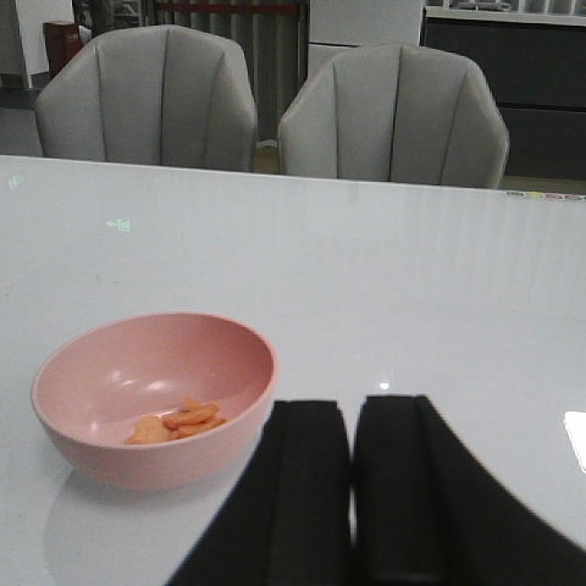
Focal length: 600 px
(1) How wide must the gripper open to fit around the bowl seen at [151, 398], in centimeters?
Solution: About 12.6 centimeters.
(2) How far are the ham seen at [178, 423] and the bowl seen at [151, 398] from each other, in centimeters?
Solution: Straight line: 3.2 centimeters.
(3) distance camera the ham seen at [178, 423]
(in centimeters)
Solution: It's 35.8 centimeters away.
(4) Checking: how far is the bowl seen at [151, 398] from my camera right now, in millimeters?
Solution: It's 378 millimeters away.
